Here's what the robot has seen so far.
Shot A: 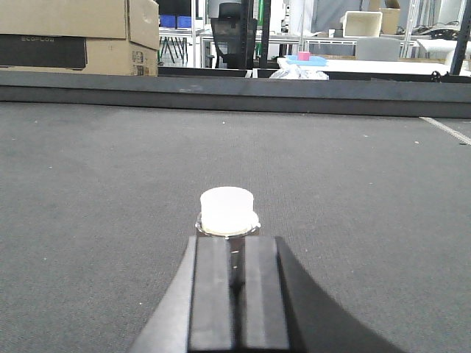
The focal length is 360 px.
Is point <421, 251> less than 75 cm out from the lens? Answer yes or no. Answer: Yes.
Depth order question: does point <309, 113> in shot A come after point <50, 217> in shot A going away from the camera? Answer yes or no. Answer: Yes.
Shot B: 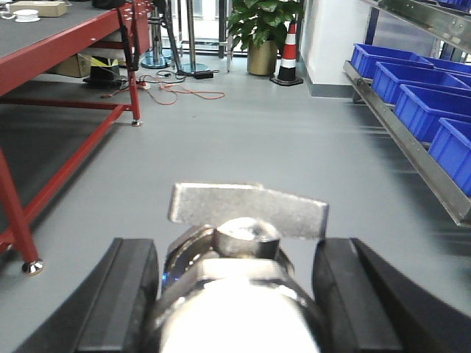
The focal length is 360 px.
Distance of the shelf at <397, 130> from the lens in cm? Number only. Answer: 184.8
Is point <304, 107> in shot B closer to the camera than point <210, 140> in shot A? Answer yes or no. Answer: No.
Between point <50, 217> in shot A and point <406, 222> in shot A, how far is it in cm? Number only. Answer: 43.1
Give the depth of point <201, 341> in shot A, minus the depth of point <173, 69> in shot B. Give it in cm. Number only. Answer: -356.5
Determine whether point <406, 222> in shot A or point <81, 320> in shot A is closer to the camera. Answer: point <81, 320> in shot A
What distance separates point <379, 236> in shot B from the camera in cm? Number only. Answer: 167.9
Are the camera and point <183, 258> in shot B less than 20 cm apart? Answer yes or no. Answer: Yes.
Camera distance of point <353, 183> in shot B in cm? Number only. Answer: 202.9
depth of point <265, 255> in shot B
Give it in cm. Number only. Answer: 10.5
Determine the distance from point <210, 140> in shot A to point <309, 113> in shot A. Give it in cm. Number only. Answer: 32.5
